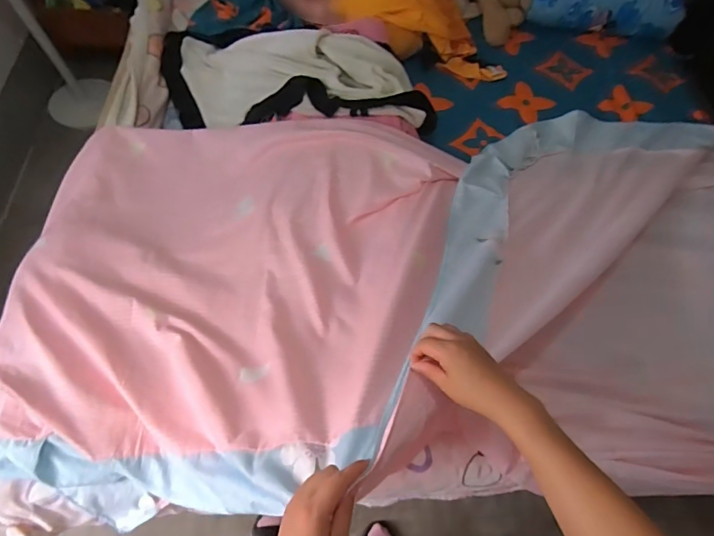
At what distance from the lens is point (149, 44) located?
1237 millimetres

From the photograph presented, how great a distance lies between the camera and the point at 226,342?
0.801 metres

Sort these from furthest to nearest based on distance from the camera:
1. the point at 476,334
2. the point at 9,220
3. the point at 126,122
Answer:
the point at 9,220
the point at 126,122
the point at 476,334

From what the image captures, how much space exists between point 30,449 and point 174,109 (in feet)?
2.909

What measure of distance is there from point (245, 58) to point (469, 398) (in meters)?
1.109

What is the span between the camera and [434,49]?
130.3 cm

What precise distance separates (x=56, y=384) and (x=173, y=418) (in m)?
0.250

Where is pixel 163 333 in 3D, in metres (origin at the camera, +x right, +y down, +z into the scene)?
(-0.374, 0.131, 0.828)

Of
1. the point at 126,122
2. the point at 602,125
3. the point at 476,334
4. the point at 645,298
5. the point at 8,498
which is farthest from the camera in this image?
the point at 602,125

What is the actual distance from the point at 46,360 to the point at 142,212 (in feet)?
1.187

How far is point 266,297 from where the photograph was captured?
854mm

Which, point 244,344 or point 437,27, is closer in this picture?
point 244,344

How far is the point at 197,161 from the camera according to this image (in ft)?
3.441

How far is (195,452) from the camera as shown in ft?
2.194

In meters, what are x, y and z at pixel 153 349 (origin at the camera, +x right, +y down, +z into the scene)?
(-0.384, 0.159, 0.810)

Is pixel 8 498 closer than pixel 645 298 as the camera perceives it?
Yes

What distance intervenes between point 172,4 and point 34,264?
1.005 meters

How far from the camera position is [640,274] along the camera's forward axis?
3.057 ft

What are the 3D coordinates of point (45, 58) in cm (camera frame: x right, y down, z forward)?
(-132.4, -88.3, 194.1)

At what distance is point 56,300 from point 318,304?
0.530 meters

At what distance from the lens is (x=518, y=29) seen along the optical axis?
1.430 meters

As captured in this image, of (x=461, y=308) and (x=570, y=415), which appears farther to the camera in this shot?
(x=570, y=415)

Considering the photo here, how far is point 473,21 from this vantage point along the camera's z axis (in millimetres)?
1441
